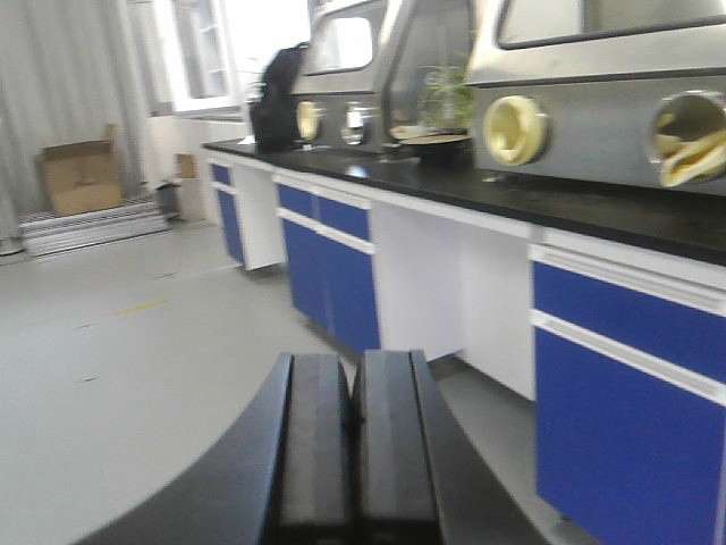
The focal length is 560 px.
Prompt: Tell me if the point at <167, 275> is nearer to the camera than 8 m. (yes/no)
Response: Yes

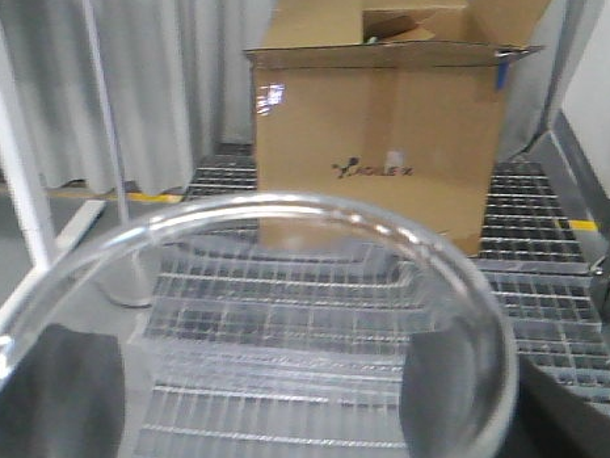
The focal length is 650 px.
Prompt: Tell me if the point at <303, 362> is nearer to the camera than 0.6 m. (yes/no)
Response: No

